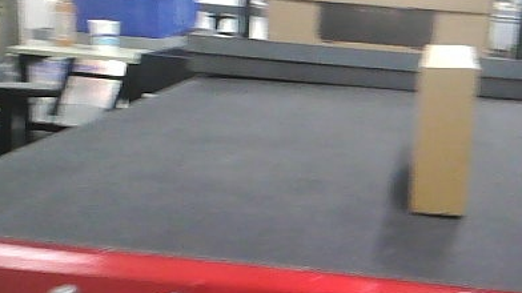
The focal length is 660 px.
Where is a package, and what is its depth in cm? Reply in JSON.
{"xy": [445, 128], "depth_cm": 55.8}
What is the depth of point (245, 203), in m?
0.65
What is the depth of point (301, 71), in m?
1.28
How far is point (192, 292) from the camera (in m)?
0.46
